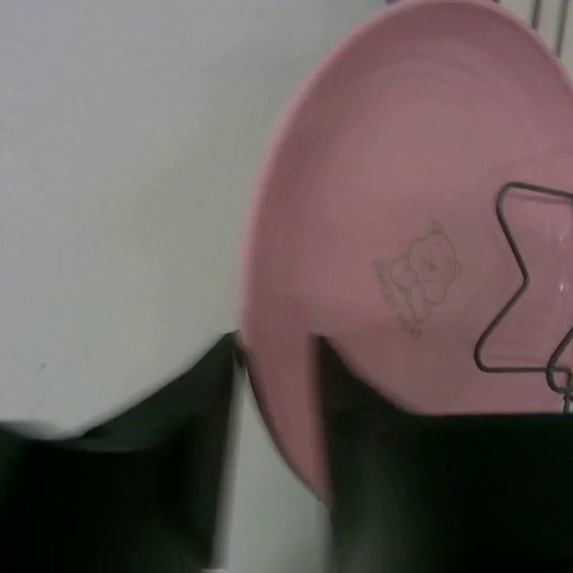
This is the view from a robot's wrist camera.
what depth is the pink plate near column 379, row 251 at 0.175 meters
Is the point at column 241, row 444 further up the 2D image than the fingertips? no
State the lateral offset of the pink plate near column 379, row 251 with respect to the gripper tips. right 0.038 meters
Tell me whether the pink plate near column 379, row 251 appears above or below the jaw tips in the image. above
